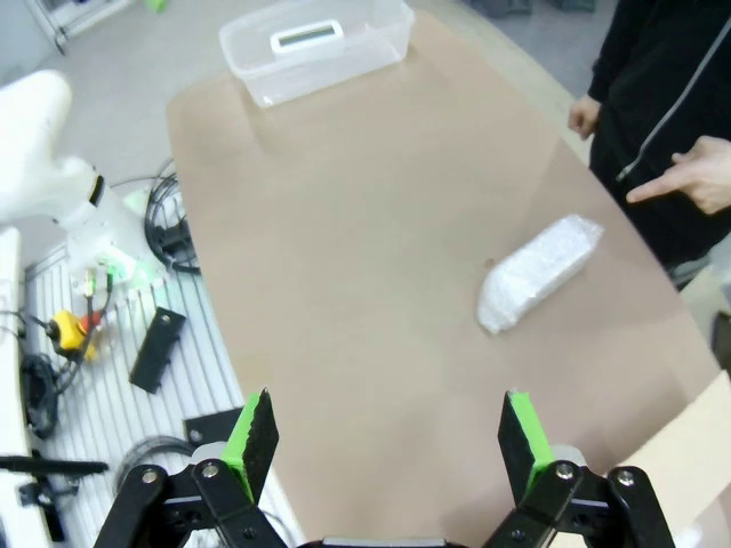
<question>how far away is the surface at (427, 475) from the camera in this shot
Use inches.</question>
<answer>17.0 inches.</answer>
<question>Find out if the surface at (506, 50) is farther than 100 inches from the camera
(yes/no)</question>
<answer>No.</answer>
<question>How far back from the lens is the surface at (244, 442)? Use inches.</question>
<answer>4.5 inches.</answer>
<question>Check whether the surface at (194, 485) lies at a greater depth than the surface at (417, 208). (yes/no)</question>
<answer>No.</answer>
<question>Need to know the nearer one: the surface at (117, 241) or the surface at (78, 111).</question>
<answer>The surface at (117, 241).</answer>
